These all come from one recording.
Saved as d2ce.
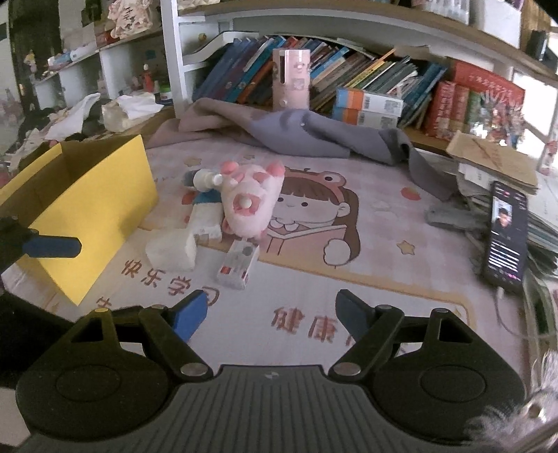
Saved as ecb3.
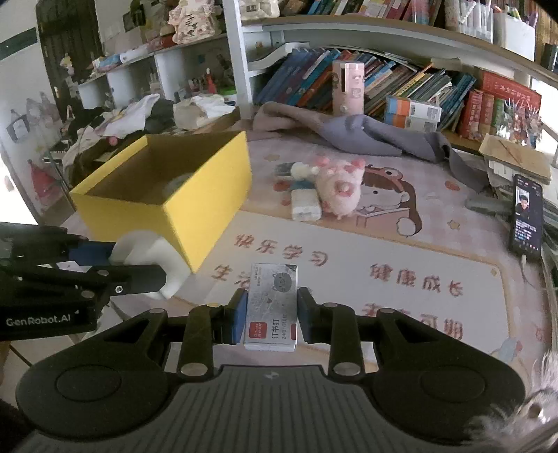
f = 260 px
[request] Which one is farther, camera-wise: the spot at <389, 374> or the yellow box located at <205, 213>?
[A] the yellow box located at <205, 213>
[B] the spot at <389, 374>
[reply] [A] the yellow box located at <205, 213>
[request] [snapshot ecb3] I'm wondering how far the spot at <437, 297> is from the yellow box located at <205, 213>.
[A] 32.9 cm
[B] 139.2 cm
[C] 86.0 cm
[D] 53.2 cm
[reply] [A] 32.9 cm
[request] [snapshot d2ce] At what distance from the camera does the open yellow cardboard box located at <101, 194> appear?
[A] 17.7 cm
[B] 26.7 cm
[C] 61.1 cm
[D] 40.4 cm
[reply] [B] 26.7 cm
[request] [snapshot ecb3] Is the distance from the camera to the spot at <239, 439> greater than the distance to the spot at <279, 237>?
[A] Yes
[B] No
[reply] [B] No
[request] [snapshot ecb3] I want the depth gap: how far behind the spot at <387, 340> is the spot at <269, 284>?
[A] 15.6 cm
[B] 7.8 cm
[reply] [B] 7.8 cm
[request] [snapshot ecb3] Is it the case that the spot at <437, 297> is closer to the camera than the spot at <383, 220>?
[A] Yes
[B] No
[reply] [A] Yes
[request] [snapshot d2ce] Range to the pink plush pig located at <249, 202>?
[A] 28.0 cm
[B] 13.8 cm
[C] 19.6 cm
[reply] [A] 28.0 cm
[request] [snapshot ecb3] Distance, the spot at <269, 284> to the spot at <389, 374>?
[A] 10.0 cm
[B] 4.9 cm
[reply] [A] 10.0 cm
